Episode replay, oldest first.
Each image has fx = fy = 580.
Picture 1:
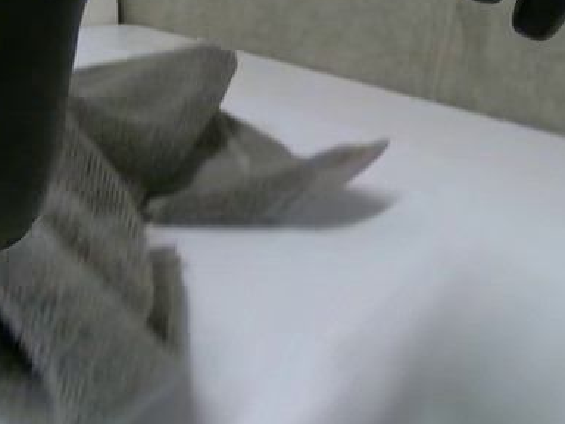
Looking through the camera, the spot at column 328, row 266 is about 35.2 cm away.
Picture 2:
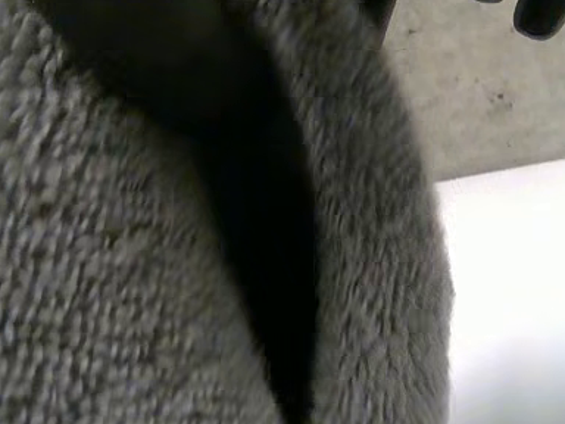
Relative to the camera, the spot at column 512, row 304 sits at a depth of 31.1 cm.
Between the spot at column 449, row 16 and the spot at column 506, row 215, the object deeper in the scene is the spot at column 449, row 16.
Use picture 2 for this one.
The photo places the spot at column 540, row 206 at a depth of 45.4 cm.
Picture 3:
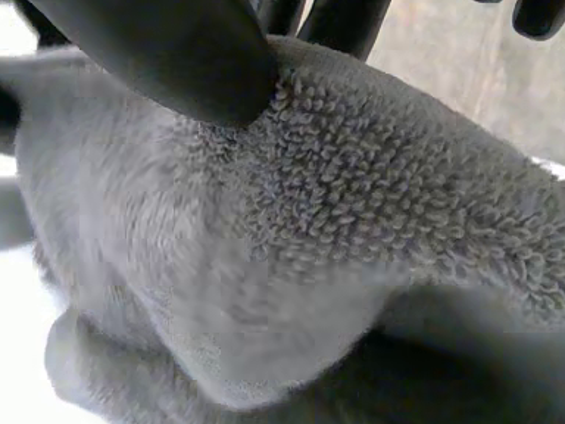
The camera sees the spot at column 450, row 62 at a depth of 68.8 cm.
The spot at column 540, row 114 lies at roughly 63.8 cm from the camera.
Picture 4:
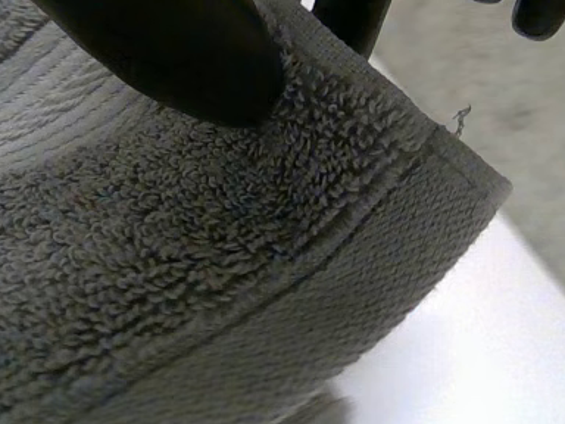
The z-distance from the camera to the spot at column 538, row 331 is 44.0 cm.
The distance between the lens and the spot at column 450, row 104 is 57.7 cm.
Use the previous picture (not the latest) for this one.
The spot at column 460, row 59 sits 68.0 cm from the camera.
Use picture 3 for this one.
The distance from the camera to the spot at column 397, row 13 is 71.5 cm.
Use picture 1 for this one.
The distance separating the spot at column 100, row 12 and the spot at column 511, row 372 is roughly 86.6 cm.
